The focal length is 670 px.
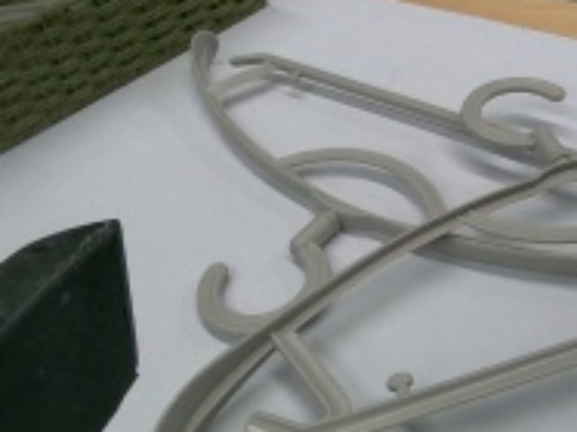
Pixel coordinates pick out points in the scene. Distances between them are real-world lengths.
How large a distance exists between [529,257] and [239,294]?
13.8 cm

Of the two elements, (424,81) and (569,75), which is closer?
(569,75)

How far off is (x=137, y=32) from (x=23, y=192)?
0.151 m

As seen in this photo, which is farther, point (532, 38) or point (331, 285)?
point (532, 38)

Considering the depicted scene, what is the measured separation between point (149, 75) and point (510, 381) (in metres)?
0.372

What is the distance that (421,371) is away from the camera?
0.271 meters

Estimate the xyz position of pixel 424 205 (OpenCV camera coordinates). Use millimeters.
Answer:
(71, -6, 344)

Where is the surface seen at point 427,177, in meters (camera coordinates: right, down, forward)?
(0.078, -0.021, 0.365)

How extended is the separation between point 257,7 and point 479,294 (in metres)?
0.371

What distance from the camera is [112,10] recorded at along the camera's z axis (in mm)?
493

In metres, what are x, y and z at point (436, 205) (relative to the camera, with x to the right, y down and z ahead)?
(0.077, -0.006, 0.340)

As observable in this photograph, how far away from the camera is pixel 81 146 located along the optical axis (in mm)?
463

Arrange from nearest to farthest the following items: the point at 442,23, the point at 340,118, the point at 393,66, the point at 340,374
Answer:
the point at 340,374 → the point at 340,118 → the point at 393,66 → the point at 442,23

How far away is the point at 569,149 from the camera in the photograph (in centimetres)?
35.0

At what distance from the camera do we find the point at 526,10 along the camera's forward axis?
517 millimetres

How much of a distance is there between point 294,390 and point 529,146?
7.35 inches

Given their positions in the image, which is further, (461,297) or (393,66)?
(393,66)

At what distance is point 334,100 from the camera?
0.446 metres

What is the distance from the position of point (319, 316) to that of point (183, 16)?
0.315 m

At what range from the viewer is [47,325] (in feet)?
0.242

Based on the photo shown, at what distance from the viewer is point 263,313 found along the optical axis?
0.318 m

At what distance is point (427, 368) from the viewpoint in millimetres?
272

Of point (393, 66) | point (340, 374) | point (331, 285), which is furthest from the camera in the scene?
point (393, 66)
